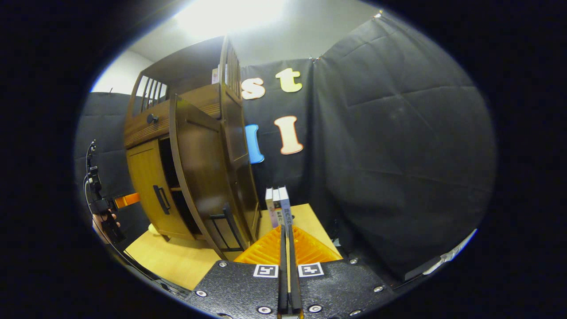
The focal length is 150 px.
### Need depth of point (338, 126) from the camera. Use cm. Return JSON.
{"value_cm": 76.0}

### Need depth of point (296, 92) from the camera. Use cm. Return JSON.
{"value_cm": 101.5}

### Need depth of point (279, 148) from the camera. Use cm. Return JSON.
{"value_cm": 105.1}

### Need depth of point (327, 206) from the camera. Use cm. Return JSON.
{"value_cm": 99.4}

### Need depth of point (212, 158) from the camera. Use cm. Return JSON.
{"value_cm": 28.6}

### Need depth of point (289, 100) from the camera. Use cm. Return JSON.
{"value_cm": 102.0}

